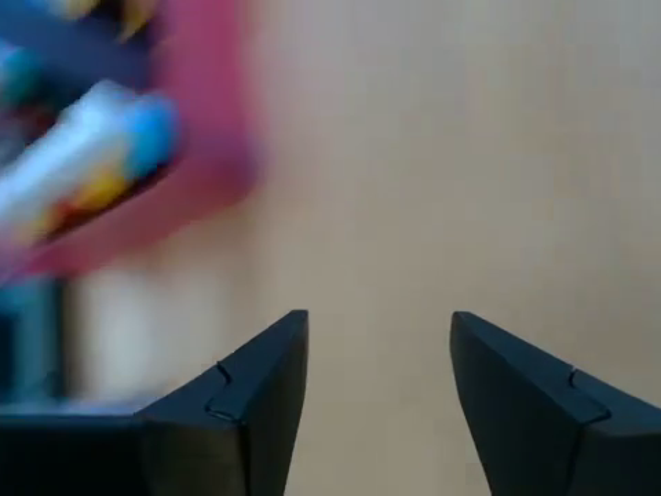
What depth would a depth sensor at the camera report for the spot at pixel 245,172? approximately 0.273m
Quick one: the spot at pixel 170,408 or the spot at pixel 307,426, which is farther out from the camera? the spot at pixel 307,426
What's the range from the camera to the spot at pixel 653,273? approximately 0.161m
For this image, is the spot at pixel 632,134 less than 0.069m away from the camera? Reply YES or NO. NO
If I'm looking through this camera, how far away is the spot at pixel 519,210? approximately 0.189m
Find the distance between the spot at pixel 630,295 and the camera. approximately 0.165m
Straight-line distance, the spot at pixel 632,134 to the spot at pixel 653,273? approximately 0.053m
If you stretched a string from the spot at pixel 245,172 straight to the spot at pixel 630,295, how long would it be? approximately 0.207m
